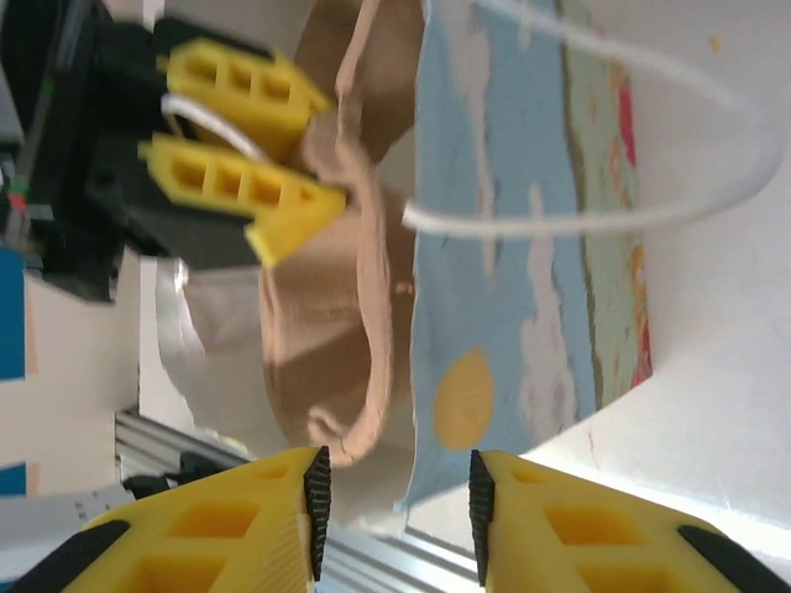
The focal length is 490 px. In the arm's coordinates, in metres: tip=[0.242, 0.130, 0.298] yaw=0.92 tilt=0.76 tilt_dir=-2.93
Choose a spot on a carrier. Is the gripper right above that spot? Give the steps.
Carrier: pixel (334, 321)
Where the gripper would land: (642, 348)
Error right in the image ~ -0.089 m
Error up in the image ~ 0.021 m
Image right, in the arm's axes = (cos(yaw), sin(yaw)) = (cos(0.92), sin(0.92)) = (0.606, 0.796)
Image up, in the arm's axes = (-sin(yaw), cos(yaw)) = (-0.796, 0.606)
Move = error right * image right + error up * image up = -0.089 * (0.606, 0.796) + 0.021 * (-0.796, 0.606) = (-0.071, -0.058) m
Target = tip + move = (0.242, 0.130) + (-0.071, -0.058) = (0.171, 0.072) m
Length of the move = sqrt((-0.071)**2 + (-0.058)**2) = 0.092 m
Lined up (within 0.02 m)? 0.092 >= 0.02, so no
